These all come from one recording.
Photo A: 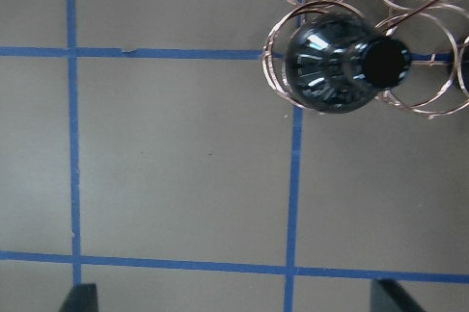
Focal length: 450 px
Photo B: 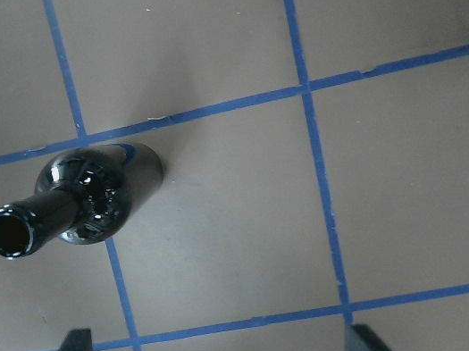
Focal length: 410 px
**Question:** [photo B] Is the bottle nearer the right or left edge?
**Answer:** left

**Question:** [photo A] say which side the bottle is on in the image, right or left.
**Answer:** right

